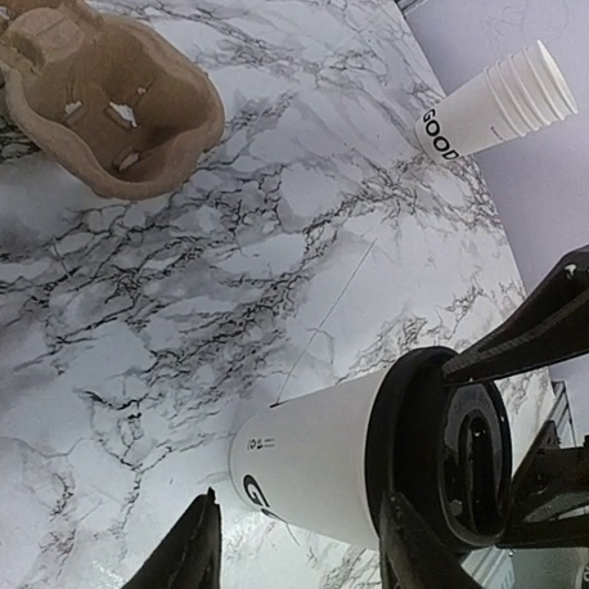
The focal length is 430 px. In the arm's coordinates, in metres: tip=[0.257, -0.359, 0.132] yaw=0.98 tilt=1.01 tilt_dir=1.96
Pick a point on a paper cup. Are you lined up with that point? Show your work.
Paper cup: pixel (318, 459)
Spot straight below the gripper: (127, 474)
Error right in the picture ≈ 0.045 m
Error up in the picture ≈ 0.011 m
Picture right, in the arm's axes = (cos(yaw), sin(yaw)) = (cos(0.98), sin(0.98)) = (0.557, 0.830)
Picture up, in the arm's axes = (-sin(yaw), cos(yaw)) = (-0.830, 0.557)
Move = error right × picture right + error up × picture up = 0.045 × (0.557, 0.830) + 0.011 × (-0.830, 0.557) = (0.016, 0.043) m
Target = tip + move = (0.257, -0.359) + (0.016, 0.043) = (0.273, -0.316) m
Distance to move = √(0.016² + 0.043²) = 0.046 m
Lined up (within 0.02 m)? 0.046 ≥ 0.02, so no
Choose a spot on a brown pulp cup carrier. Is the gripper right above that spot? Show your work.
Brown pulp cup carrier: pixel (100, 90)
Spot straight below the gripper: (127, 474)
Error right in the picture ≈ -0.047 m
Error up in the picture ≈ 0.206 m
Picture right, in the arm's axes = (cos(yaw), sin(yaw)) = (cos(0.98), sin(0.98)) = (0.557, 0.830)
Picture up, in the arm's axes = (-sin(yaw), cos(yaw)) = (-0.830, 0.557)
Move = error right × picture right + error up × picture up = -0.047 × (0.557, 0.830) + 0.206 × (-0.830, 0.557) = (-0.197, 0.076) m
Target = tip + move = (0.257, -0.359) + (-0.197, 0.076) = (0.060, -0.283) m
Distance to move = √((-0.197)² + 0.076²) = 0.211 m
Lined up (within 0.02 m)? 0.211 ≥ 0.02, so no
